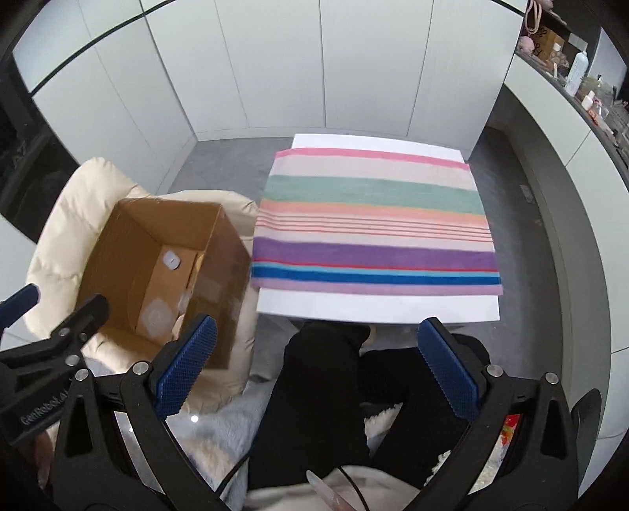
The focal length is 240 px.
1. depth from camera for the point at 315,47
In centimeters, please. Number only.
82.0
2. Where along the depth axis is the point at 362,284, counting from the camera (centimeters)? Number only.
48.2
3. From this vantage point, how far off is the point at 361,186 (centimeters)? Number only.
59.2
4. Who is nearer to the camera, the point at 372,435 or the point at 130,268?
point at 372,435
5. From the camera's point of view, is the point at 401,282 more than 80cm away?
no
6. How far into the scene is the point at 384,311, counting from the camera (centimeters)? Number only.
45.5
